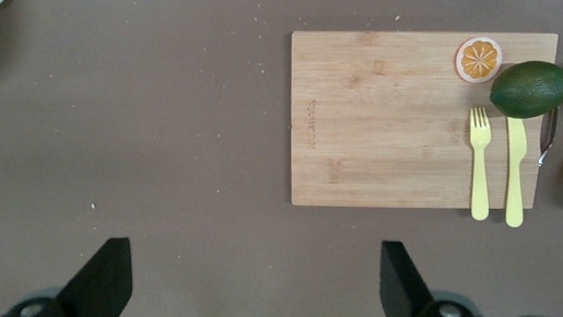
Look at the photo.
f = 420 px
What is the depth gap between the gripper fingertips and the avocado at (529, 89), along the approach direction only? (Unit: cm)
31.3

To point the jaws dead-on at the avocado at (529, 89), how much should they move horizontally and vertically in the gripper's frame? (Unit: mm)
right 286 / up 32

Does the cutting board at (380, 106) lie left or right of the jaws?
right

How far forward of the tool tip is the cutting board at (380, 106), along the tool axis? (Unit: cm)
38.4

